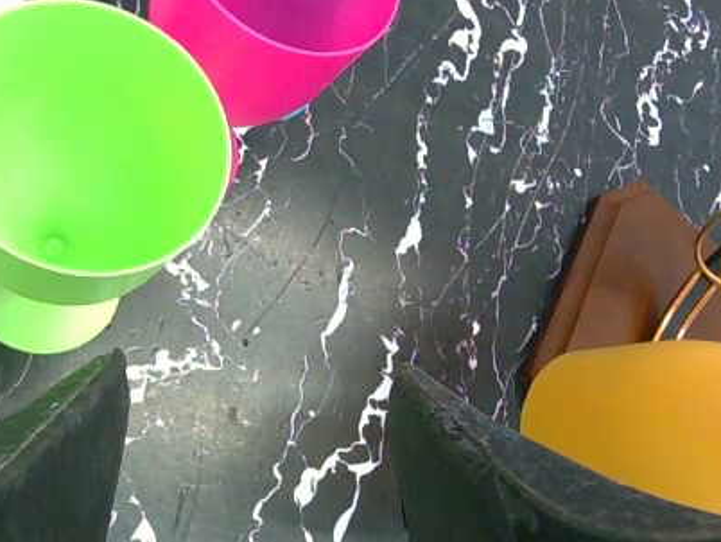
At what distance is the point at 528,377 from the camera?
0.448 meters

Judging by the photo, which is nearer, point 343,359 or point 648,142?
point 343,359

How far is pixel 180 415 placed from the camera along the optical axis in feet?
1.117

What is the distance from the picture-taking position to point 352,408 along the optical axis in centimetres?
38.7

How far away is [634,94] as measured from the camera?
1.873ft

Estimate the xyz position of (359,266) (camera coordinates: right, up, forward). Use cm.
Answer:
(-0.1, 0.2, 41.3)

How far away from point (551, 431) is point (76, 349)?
0.217 meters

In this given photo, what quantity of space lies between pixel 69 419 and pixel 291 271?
29.0cm

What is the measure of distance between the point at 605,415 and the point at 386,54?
27.9 cm

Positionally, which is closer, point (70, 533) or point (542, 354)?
point (70, 533)

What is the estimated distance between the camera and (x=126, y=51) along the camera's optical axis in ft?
0.691

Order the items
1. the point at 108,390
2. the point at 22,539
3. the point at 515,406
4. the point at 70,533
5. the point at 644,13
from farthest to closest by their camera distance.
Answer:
1. the point at 644,13
2. the point at 515,406
3. the point at 108,390
4. the point at 70,533
5. the point at 22,539

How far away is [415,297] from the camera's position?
0.426 meters

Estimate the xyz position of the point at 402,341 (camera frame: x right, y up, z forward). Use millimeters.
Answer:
(24, -41, 414)

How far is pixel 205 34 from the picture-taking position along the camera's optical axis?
0.229 meters

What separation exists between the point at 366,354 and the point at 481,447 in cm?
30.4

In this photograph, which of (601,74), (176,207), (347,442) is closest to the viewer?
(176,207)

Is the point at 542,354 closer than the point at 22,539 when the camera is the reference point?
No

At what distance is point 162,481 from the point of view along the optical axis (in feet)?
1.077

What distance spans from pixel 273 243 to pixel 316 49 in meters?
0.126

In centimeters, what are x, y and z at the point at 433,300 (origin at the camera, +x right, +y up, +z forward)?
(4.2, -1.8, 43.1)

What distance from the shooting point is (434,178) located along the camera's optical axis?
0.456 m

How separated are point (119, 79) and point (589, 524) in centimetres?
20.1
